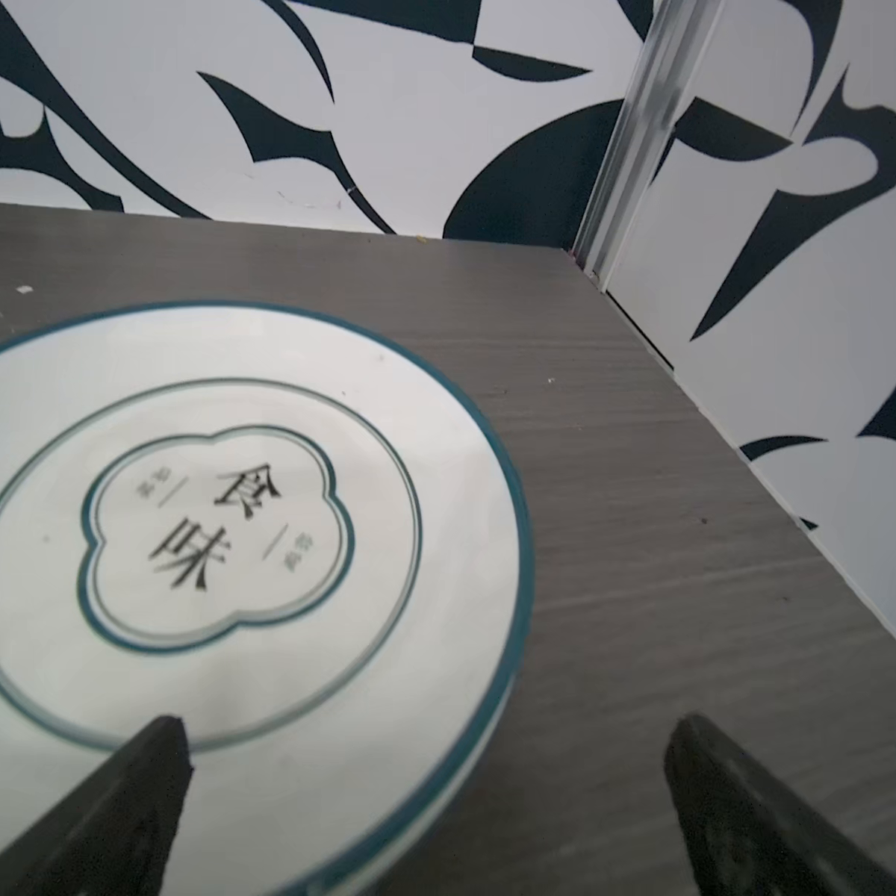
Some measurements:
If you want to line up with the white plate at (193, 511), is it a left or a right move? Confirmed: left.
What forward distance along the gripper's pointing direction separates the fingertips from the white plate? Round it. That'd be 3 inches.
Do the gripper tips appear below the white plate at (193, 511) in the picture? Yes.
